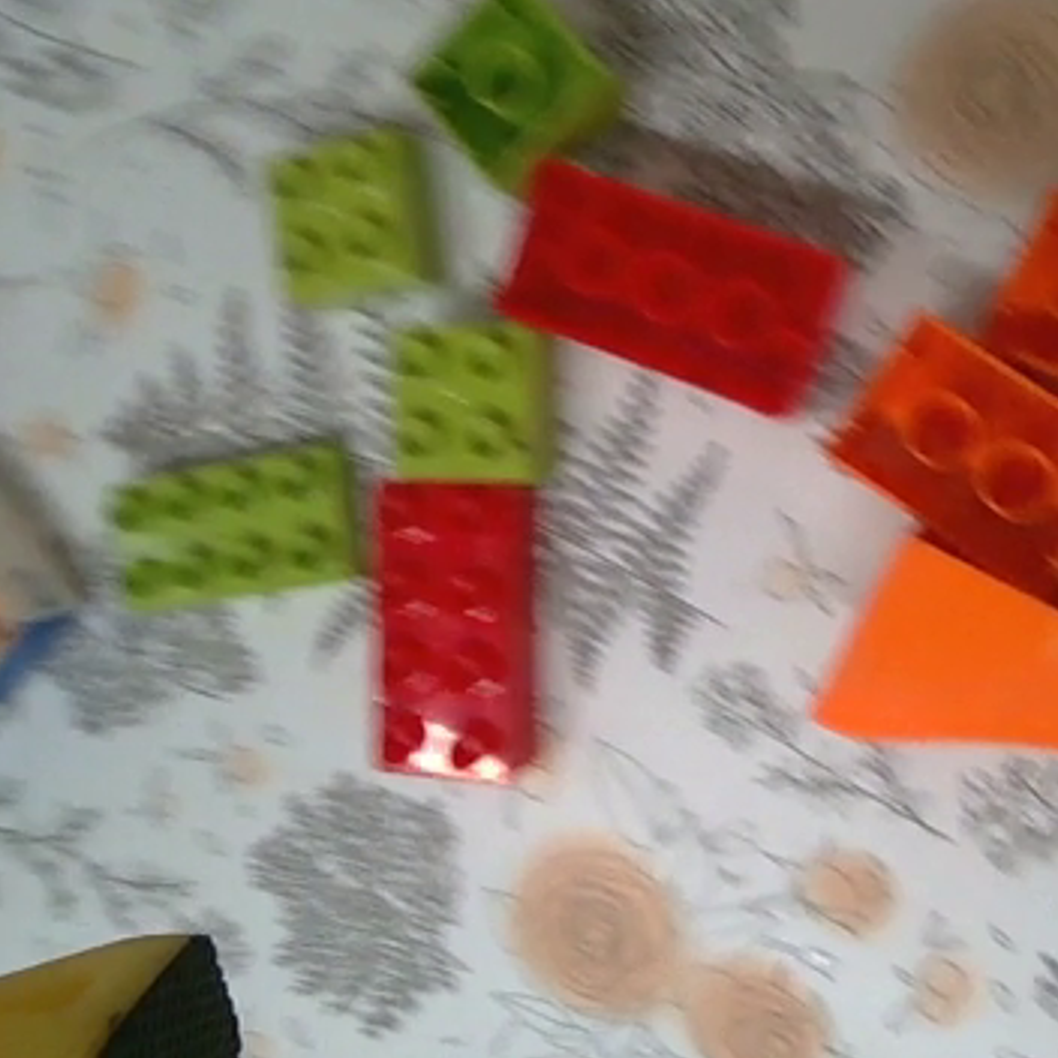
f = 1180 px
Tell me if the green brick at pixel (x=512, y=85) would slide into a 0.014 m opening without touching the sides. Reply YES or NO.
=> NO.
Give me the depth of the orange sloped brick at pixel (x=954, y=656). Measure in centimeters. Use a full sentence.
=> Along the camera's viewing axis, the orange sloped brick at pixel (x=954, y=656) is 20.3 cm out.
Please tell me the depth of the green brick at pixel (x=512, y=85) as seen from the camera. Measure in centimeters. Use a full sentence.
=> Along the camera's viewing axis, the green brick at pixel (x=512, y=85) is 23.2 cm out.
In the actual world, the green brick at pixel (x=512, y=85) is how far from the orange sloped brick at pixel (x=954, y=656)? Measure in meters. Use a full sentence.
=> The distance separating the green brick at pixel (x=512, y=85) and the orange sloped brick at pixel (x=954, y=656) is roughly 0.139 m.
